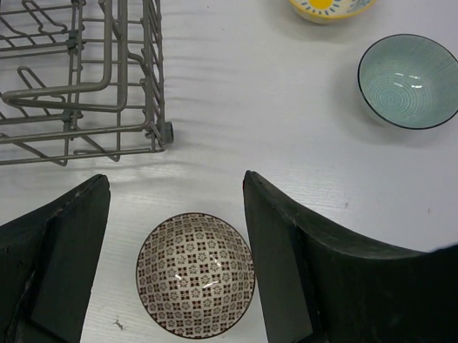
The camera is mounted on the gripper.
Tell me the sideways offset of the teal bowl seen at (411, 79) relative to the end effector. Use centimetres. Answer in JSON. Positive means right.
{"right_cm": 27.1}
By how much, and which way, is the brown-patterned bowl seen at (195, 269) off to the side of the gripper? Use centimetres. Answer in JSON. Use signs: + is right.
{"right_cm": 1.4}
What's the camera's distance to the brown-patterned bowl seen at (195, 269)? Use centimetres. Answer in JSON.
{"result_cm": 37.9}
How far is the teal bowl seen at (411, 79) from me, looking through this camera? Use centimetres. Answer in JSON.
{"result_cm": 40.4}
